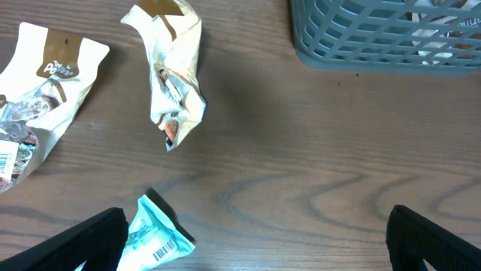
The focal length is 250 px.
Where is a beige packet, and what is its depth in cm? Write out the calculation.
Position in the image: (49, 74)
Endpoints: (2, 191), (66, 32)
Size in pixels = √((66 − 2)² + (191 − 32)²) = 171 px
Real size ≈ 20.7 cm
Distance from the camera = focal length × real size ÷ size in pixels = 250 × 20.7 ÷ 171 = 30.3 cm
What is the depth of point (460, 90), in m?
0.41
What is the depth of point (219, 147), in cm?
33.3
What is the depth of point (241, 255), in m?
0.30
